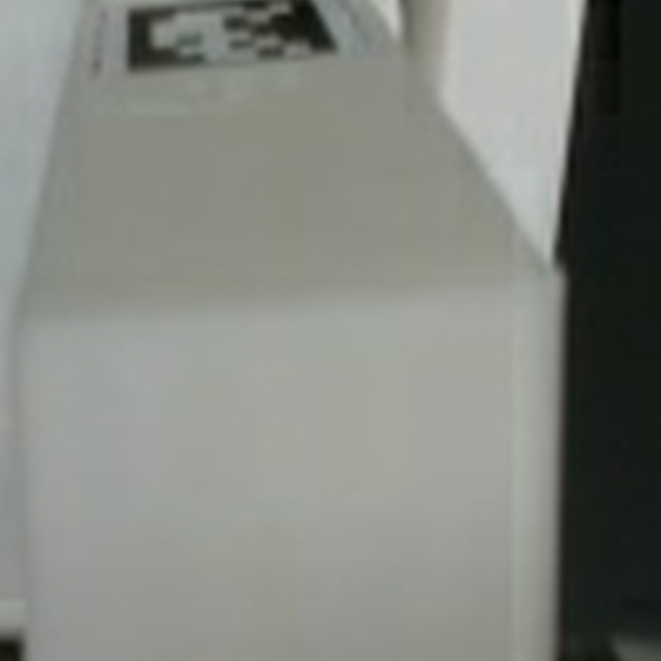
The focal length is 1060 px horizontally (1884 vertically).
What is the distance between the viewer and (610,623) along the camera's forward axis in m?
0.22

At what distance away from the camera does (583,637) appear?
21.8 cm

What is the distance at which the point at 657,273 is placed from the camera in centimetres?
20.8

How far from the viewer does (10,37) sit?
0.596ft

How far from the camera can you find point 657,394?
212 millimetres

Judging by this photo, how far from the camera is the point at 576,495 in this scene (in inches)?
8.39

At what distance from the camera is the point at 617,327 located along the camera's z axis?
8.23 inches

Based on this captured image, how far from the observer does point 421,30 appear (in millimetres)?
173
